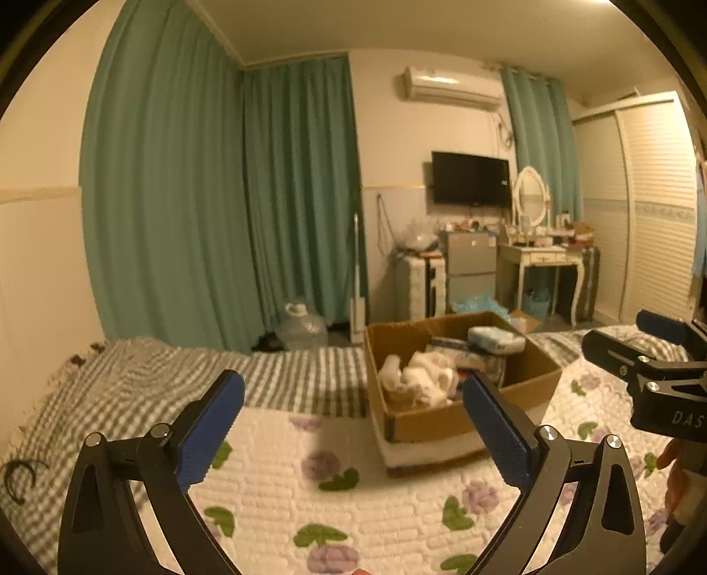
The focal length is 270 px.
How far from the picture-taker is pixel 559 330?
69.59 inches

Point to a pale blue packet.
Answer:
(495, 339)

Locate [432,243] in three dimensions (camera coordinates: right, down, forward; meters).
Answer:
(0.542, -0.368, 1.740)

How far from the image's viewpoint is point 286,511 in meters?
0.215

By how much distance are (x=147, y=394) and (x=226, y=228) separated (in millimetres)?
1497

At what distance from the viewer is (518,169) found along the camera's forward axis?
186.5 centimetres

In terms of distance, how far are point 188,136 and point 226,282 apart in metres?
0.915

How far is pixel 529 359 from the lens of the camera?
30.0 centimetres

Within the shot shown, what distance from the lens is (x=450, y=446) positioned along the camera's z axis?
0.783ft

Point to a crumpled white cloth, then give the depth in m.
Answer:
(420,378), 0.293 m

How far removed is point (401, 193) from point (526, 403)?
1963 millimetres

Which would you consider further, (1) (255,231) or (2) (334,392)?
(1) (255,231)

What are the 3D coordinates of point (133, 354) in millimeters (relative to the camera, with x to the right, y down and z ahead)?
(-496, 129, 464)

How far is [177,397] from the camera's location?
1.146 feet

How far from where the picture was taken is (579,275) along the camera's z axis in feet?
5.533

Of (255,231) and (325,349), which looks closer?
(325,349)

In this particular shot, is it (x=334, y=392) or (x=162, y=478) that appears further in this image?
(x=334, y=392)

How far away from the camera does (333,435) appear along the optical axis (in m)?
0.324

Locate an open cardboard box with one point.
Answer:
[424,425]

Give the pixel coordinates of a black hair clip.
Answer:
(20, 480)

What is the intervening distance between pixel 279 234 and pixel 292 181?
433 mm
